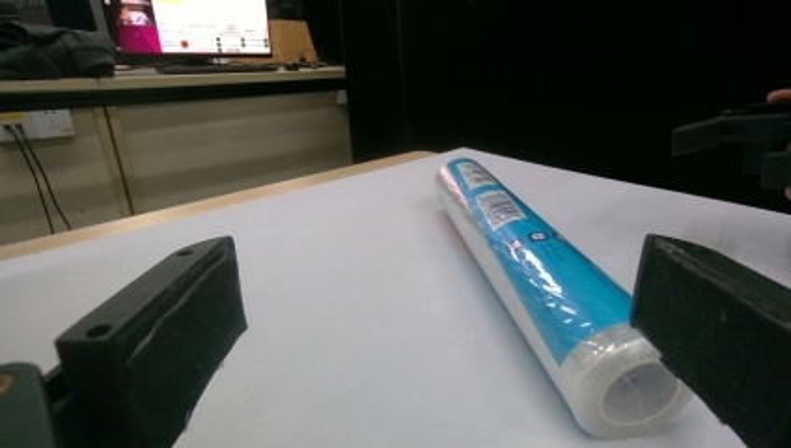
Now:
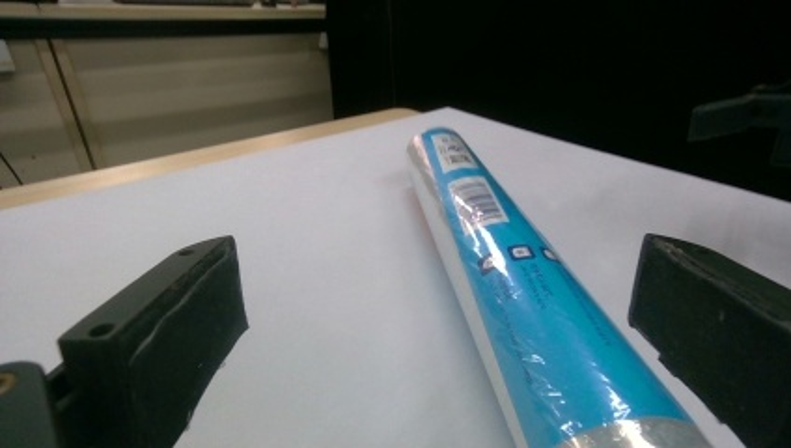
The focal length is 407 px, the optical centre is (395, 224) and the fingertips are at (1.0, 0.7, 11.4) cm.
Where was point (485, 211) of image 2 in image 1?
[507, 213]
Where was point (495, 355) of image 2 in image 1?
[524, 306]
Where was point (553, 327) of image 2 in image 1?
[566, 279]
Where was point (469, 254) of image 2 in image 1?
[497, 244]
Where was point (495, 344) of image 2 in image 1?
[522, 297]
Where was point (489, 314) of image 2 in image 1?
[517, 279]
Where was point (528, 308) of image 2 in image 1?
[547, 270]
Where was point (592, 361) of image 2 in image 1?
[600, 300]
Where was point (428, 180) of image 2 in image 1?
[456, 197]
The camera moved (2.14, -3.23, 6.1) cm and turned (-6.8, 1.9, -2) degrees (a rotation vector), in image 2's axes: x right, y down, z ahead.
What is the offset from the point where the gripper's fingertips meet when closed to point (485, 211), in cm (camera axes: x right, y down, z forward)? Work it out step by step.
Same point in image 1: (507, 213)
Lens distortion: small
With the camera's turn undone = (507, 213) rotated by (6.8, -1.9, 2) degrees = (495, 168)
Parallax in y = 168 − 211 = -43 px
Pixels from centre = 168 − 224 = -56 px
Depth = (focal length × move down − pixels from centre × move ahead) ÷ parallax = (407 × (-3.23) − (-56) × 6.1) ÷ (-43) = (-1314.61 − (-341.6)) ÷ (-43) = -973.01 ÷ (-43) = 22.6 cm
Right of the camera = (x − centre x) × depth ÷ focal length = (485 − 395) × 22.6 ÷ 407 = 5.0 cm
Down from the camera = (y − centre y) × depth ÷ focal length = (211 − 224) × 22.6 ÷ 407 = -0.7 cm
Offset = (right, down, depth) − fingertips = (5.0, -0.7, 22.6) − (1.0, 0.7, 11.4) = (4.0, -1.4, 11.2) cm
Between the fingers? no
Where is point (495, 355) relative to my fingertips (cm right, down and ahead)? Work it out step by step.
Same point in image 1: (524, 306)
Lens distortion: small
With the camera's turn undone = (524, 306) rotated by (6.8, -1.9, 2) degrees = (505, 260)
Parallax in y = 260 − 355 = -95 px
Pixels from centre = 260 − 224 = 36 px
Depth = (focal length × move down − pixels from centre × move ahead) ÷ parallax = (407 × (-3.23) − 36 × 6.1) ÷ (-95) = (-1314.61 − 219.6) ÷ (-95) = -1534.21 ÷ (-95) = 16.1 cm
Right of the camera = (x − centre x) × depth ÷ focal length = (495 − 395) × 16.1 ÷ 407 = 4.0 cm
Down from the camera = (y − centre y) × depth ÷ focal length = (355 − 224) × 16.1 ÷ 407 = 5.2 cm
Offset = (right, down, depth) − fingertips = (4.0, 5.2, 16.1) − (1.0, 0.7, 11.4) = (3.0, 4.5, 4.7) cm
Between the fingers? no
